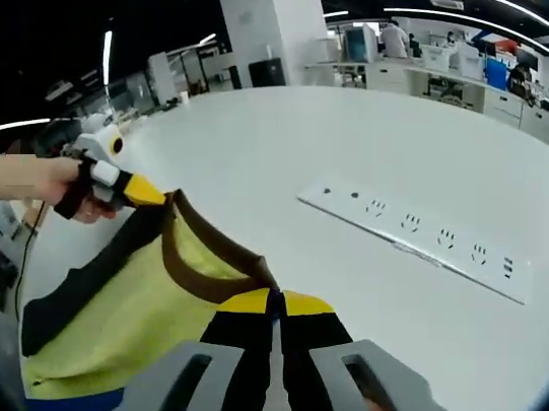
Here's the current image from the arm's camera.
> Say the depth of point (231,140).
451 millimeters
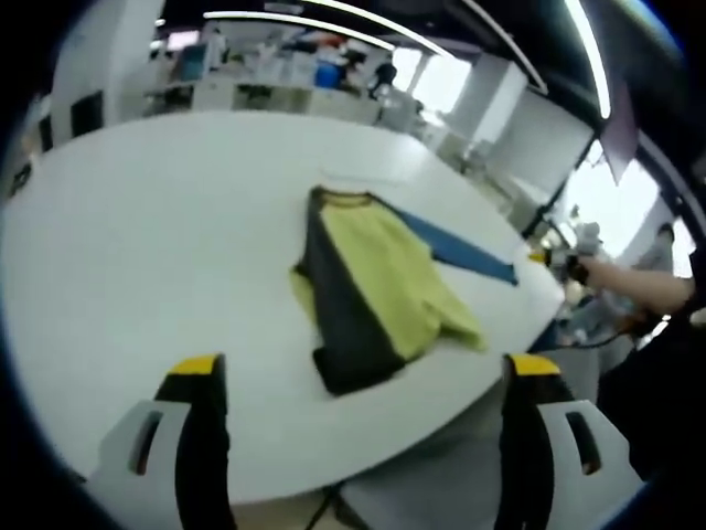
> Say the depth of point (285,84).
1754 millimeters
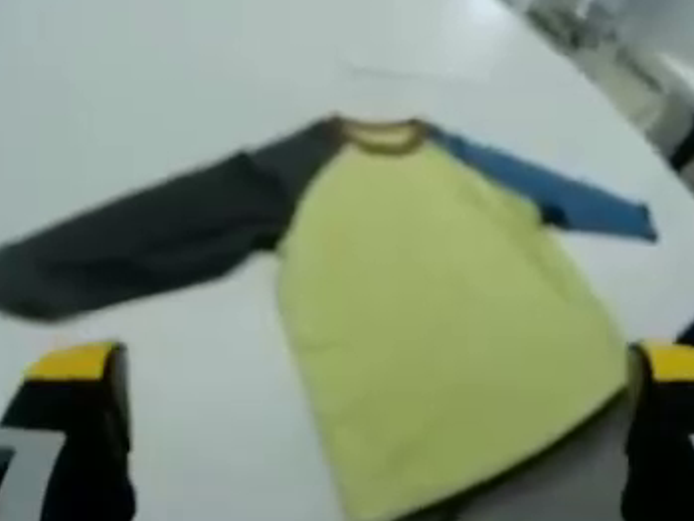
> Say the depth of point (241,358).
329 millimeters
